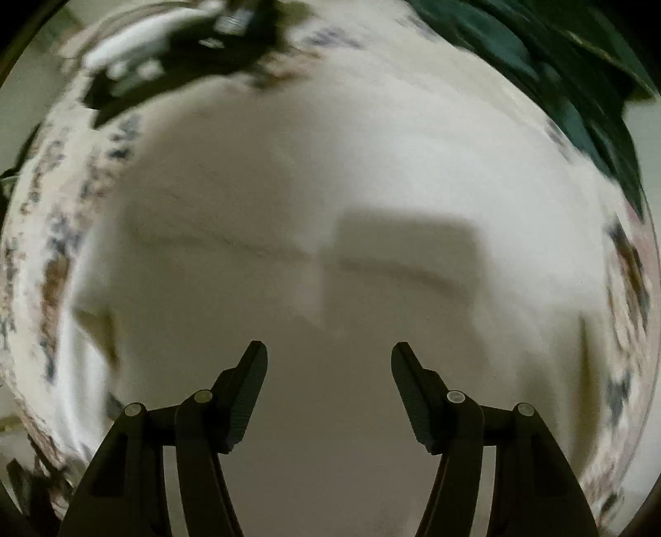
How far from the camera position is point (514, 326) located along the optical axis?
15.6 centimetres

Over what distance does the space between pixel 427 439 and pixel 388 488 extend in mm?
137

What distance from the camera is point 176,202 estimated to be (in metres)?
0.178

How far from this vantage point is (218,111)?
0.189 m

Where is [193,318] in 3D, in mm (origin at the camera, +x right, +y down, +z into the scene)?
(-99, 29, 165)

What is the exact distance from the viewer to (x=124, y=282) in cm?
16.9

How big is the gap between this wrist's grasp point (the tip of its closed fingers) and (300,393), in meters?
0.052

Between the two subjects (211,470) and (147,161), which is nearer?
(211,470)

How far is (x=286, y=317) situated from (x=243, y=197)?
0.095m

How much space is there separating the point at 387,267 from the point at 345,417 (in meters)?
0.107

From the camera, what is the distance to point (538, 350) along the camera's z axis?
152mm

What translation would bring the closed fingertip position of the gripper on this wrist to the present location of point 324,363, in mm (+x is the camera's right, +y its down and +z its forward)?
(-4, 19, 29)

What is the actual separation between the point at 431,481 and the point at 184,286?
249 millimetres

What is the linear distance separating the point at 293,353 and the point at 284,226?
0.087 meters

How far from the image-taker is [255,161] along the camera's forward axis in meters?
0.180

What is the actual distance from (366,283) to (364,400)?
7.9 cm

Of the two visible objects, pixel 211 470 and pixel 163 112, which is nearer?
pixel 211 470

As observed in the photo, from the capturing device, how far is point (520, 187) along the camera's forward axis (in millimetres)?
170

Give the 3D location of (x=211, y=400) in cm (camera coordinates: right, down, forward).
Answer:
(-3.8, 3.9, 6.9)

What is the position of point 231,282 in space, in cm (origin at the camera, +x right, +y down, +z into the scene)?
(-6.8, 0.3, 16.8)

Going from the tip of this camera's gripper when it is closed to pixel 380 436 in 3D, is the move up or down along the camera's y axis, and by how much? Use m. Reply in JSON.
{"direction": "down", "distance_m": 0.073}

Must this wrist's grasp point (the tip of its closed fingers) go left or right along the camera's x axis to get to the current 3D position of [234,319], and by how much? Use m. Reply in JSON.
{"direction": "left", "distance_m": 0.066}

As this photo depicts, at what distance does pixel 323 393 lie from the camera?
156 millimetres

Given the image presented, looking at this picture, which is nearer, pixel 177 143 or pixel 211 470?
pixel 211 470

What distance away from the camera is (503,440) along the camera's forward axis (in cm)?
5.6
